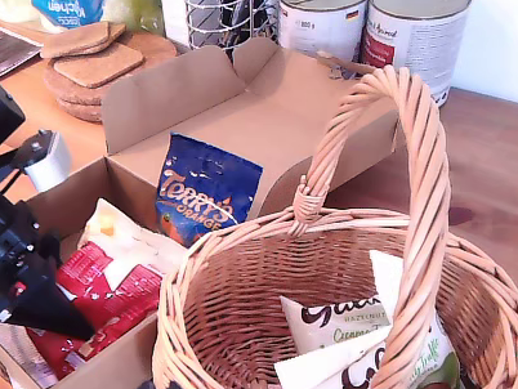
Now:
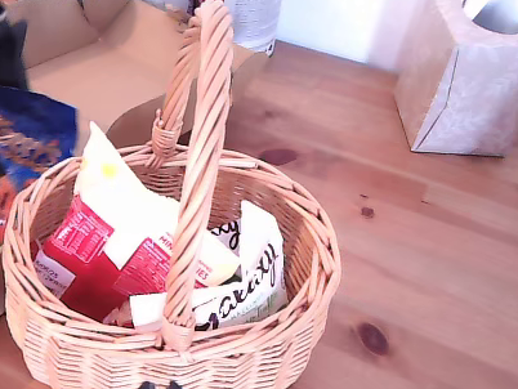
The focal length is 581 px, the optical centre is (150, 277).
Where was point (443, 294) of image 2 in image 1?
out of view
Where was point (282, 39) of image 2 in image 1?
[458, 86]
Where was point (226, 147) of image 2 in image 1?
[389, 204]
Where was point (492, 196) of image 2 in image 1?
out of view
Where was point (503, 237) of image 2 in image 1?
out of view
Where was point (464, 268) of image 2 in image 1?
out of view
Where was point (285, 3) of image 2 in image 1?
[463, 48]
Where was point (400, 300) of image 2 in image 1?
out of view
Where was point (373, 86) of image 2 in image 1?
out of view
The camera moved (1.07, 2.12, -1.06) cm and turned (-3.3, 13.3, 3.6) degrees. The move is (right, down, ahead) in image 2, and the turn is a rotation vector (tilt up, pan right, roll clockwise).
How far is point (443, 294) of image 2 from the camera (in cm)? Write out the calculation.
Same point in image 1: out of view, so can't triangulate
Depth by eye ~ 49.8 cm
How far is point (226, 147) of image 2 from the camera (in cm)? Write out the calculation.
Same point in image 1: (389, 204)
Lens distortion: small
Without the rotation = (389, 204) rotated by (3.3, -13.3, -3.6) degrees = (238, 165)
Shift in y = 165 - 147 = 18 px
Pixels from centre = 165 - 277 = -112 px
Depth = (focal length * move down - pixels from centre * move ahead) / shift = (581 * 2.12 - (-112) * (-1.06)) / 18 = (1231.72 - 118.72) / 18 = 1113 / 18 = 61.8 cm
